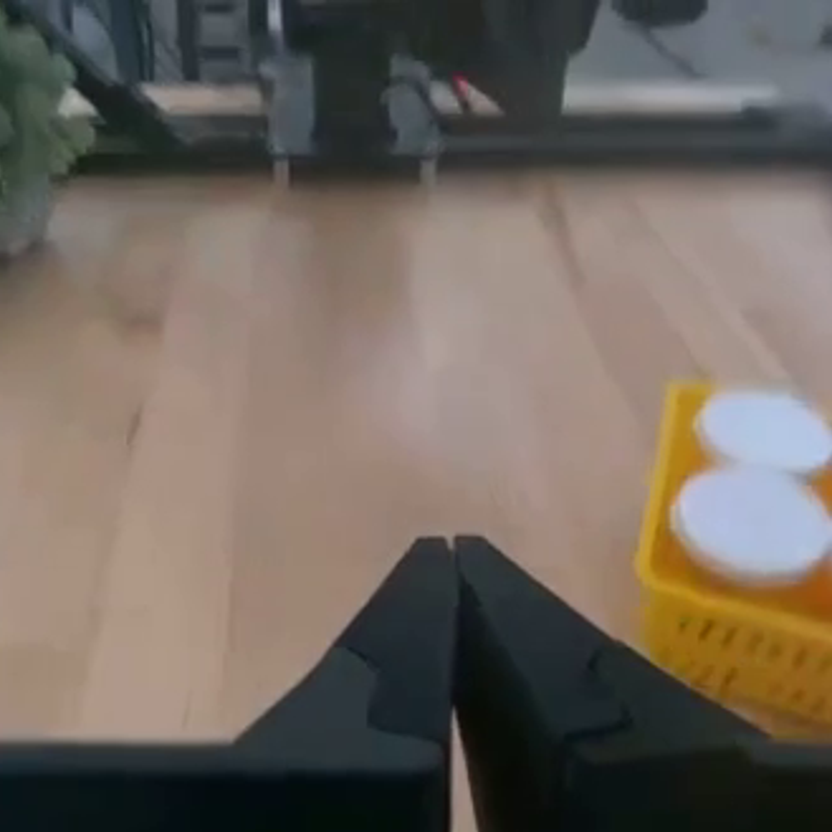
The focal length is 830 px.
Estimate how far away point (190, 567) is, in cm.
32.5
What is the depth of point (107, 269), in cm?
49.8
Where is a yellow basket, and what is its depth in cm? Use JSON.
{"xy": [752, 653], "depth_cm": 25.8}
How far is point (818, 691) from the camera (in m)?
0.258
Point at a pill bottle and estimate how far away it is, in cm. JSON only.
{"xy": [757, 428], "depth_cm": 28.8}
